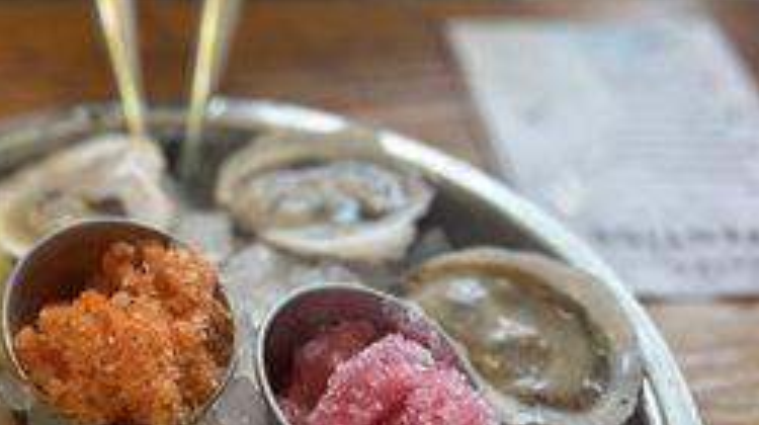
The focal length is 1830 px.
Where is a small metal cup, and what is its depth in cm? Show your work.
Location: (74, 277)
Edge pixels: (22, 259), (232, 362)
Size in pixels = √((232 − 22)² + (362 − 259)²) = 234 px
Real size ≈ 6.2 cm
Depth = focal length × real size / size in pixels = 1830 × 6.2 / 234 = 48.5 cm
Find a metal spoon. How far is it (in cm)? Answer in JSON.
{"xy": [214, 40], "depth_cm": 58.6}
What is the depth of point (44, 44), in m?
0.64
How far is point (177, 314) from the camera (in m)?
0.46
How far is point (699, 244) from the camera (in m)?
0.57
